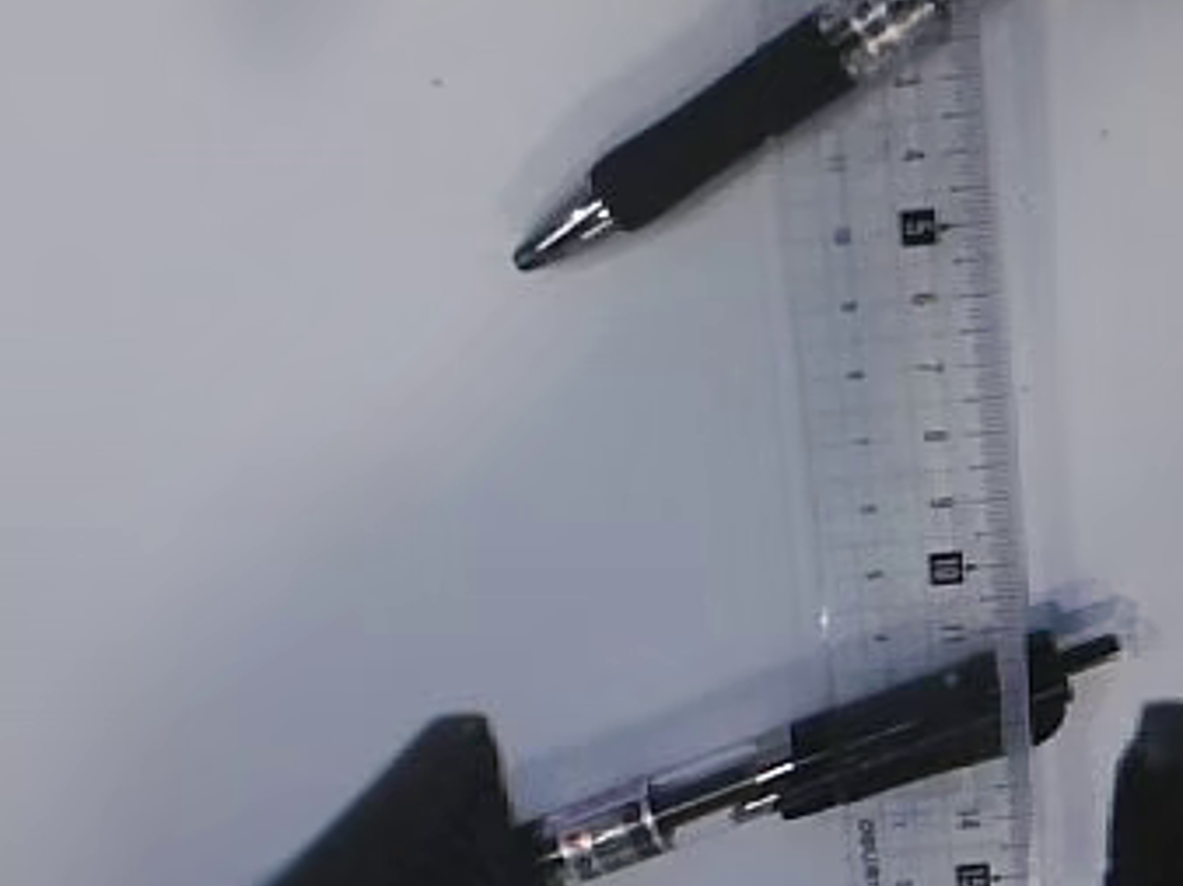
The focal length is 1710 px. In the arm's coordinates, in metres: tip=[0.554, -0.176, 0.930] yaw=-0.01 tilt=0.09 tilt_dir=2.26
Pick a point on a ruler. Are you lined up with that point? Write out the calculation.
Ruler: pixel (887, 187)
Spot straight below the gripper: (837, 267)
Offset right in the image ~ 0.007 m
Offset up in the image ~ 0.011 m
Image right, in the arm's axes = (cos(yaw), sin(yaw)) = (cos(-0.01), sin(-0.01)) = (1.000, -0.010)
Image up, in the arm's axes = (-sin(yaw), cos(yaw)) = (0.010, 1.000)
Move = offset right * image right + offset up * image up = 0.007 * (1.000, -0.010) + 0.011 * (0.010, 1.000) = (0.007, 0.011) m
New position = tip + move = (0.554, -0.176) + (0.007, 0.011) = (0.561, -0.165) m
Distance to move = sqrt(0.007**2 + 0.011**2) = 0.013 m
Lined up (within 0.02 m)? 0.013 < 0.02, so yes
